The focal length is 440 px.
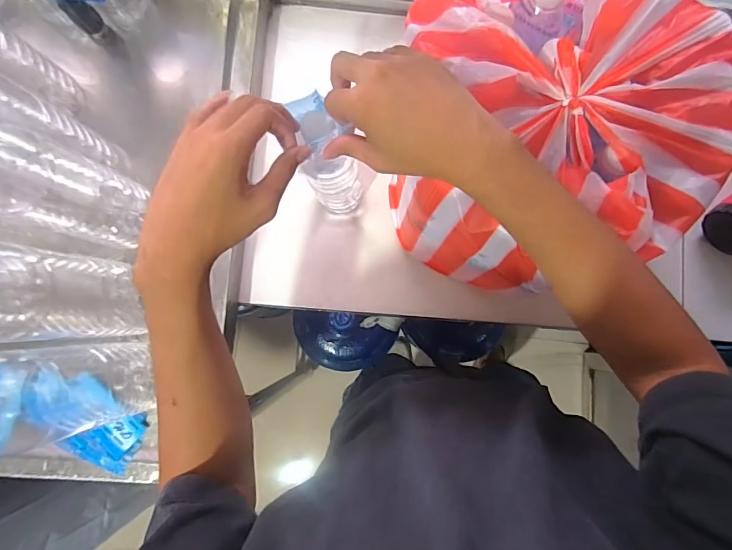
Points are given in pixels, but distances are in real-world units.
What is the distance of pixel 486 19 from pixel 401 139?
0.170 metres

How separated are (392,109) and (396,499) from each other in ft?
0.885

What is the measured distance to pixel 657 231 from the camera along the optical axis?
370 mm

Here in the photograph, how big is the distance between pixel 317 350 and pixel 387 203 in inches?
22.74

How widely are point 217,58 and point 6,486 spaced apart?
0.807m

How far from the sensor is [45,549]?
34.95 inches

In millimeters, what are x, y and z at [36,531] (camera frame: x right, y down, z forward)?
(-592, 466, 864)

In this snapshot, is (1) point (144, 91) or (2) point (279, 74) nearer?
(2) point (279, 74)

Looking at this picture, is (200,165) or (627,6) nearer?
(200,165)

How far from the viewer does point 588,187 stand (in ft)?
1.157

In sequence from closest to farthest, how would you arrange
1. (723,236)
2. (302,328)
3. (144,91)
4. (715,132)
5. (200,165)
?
(200,165)
(715,132)
(723,236)
(144,91)
(302,328)

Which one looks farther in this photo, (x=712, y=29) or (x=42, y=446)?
(x=42, y=446)

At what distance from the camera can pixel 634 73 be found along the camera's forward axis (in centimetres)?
38.0

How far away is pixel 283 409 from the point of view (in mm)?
1265

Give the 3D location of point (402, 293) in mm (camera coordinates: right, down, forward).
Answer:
(51, 25, 585)

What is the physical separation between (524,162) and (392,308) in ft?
1.079

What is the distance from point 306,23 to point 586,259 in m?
0.547

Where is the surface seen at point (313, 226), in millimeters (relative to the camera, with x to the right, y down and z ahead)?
(-68, -65, 603)

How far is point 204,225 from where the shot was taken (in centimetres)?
31.9

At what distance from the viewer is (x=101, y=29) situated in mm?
595

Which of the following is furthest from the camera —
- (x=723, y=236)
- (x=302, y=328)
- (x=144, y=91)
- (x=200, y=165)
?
(x=302, y=328)

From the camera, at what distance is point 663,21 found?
0.393 m

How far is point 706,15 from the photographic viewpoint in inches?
15.24
